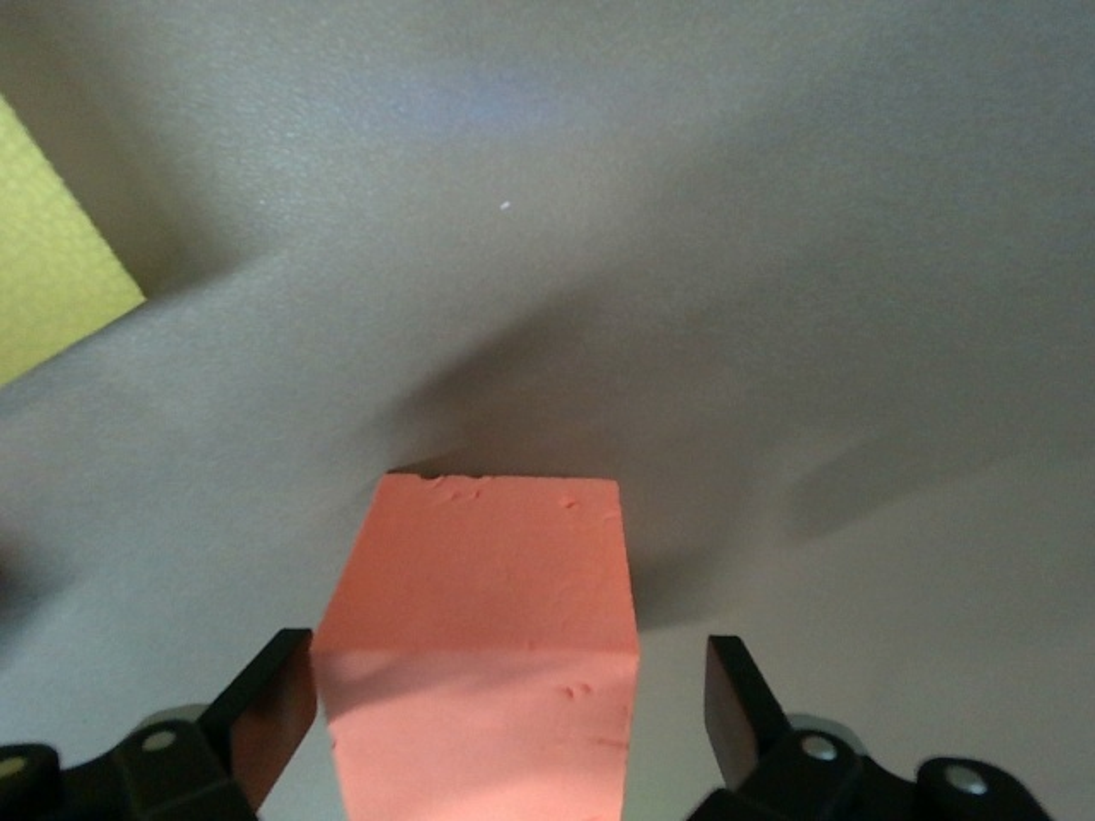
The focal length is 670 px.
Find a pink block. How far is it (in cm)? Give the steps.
Location: (476, 642)
Edge pixels: (312, 647), (637, 647)
Size in the image = 637 - 312 = 325 px
Actual size ≈ 6.0 cm
Depth = focal length · actual size / size in the image = 670 · 6.0 / 325 = 12.4 cm
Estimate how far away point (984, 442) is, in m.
0.17
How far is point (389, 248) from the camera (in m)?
0.14
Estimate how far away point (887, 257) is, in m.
0.14
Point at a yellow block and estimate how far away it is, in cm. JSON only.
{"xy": [65, 286], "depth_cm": 13.0}
